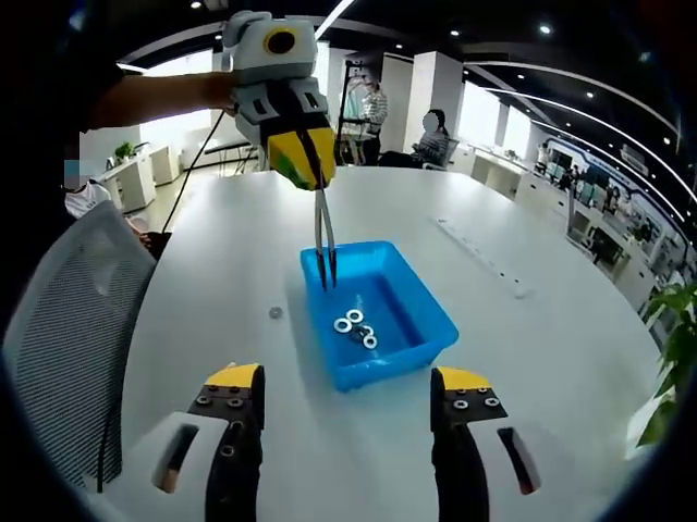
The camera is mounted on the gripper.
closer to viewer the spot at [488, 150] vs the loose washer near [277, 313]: The loose washer near [277, 313].
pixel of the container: [406, 315]
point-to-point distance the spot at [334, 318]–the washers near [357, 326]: 3.0 centimeters.
